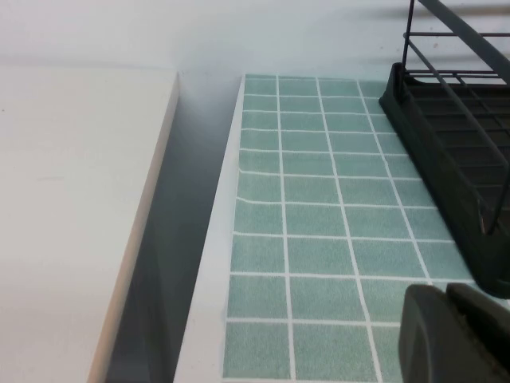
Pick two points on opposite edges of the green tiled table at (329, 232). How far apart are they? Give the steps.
Actual size ≈ 17.6 cm
Edges: (234, 226), (454, 242)
Size in pixels = √((454 − 234)² + (242 − 226)²) = 221 px
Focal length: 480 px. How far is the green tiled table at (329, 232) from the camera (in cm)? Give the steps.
Depth = focal length × actual size ÷ size in pixels = 480 × 17.6 ÷ 221 = 38.2 cm
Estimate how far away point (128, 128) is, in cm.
53.6
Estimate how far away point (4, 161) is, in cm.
48.6
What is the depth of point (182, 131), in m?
0.704
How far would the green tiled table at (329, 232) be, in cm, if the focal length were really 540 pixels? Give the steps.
Depth = focal length × actual size ÷ size in pixels = 540 × 17.6 ÷ 221 = 43.0 cm
